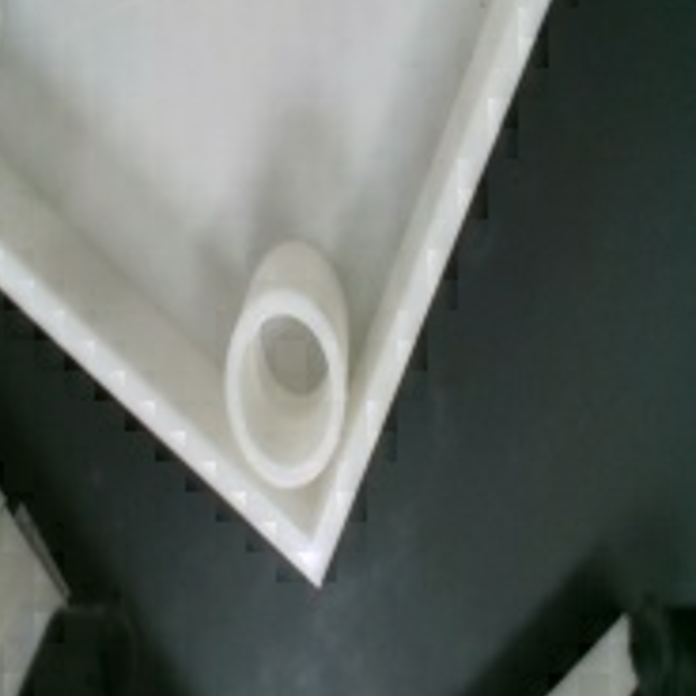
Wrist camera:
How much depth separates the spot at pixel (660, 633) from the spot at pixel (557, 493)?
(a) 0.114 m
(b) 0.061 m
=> (a) 0.114 m
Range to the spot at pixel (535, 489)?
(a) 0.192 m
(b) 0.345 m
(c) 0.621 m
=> (a) 0.192 m
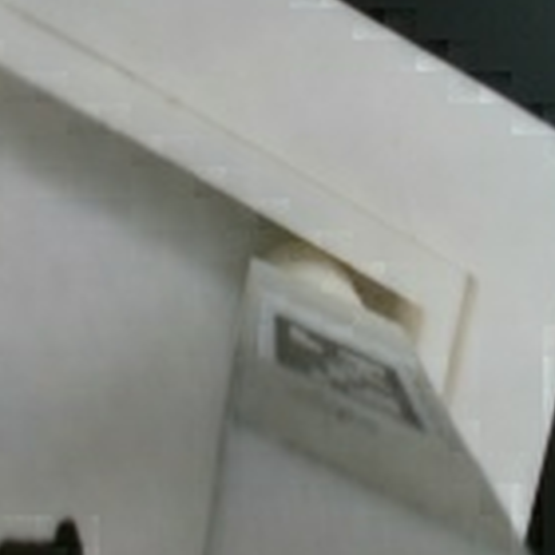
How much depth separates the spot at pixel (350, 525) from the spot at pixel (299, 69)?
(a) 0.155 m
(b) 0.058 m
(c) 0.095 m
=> (b) 0.058 m
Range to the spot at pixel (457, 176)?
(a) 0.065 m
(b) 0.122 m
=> (b) 0.122 m
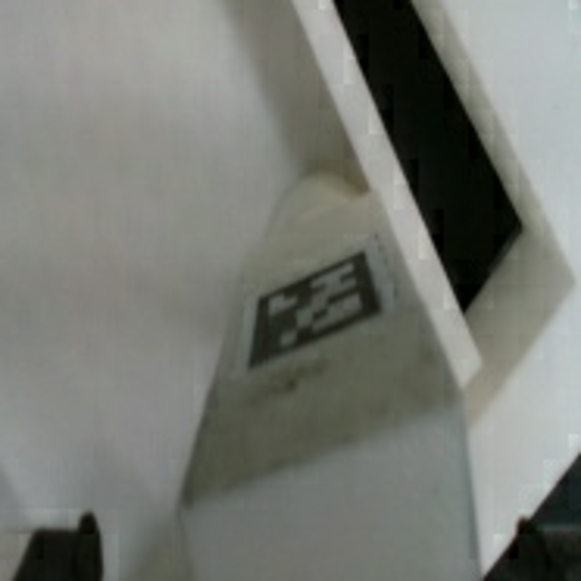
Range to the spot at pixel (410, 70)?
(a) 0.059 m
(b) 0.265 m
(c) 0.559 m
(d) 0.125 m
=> (d) 0.125 m
